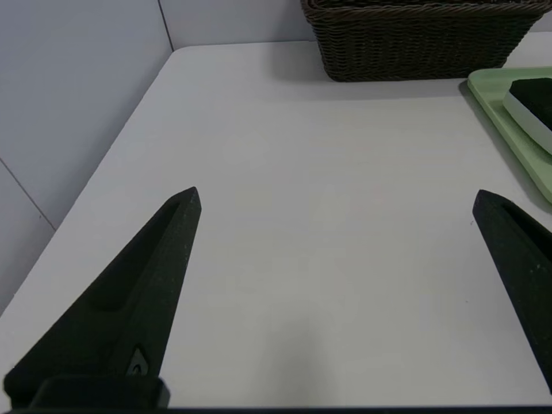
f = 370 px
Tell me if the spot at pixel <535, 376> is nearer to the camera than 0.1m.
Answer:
No
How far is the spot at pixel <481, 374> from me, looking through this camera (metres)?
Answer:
0.206m, roughly.
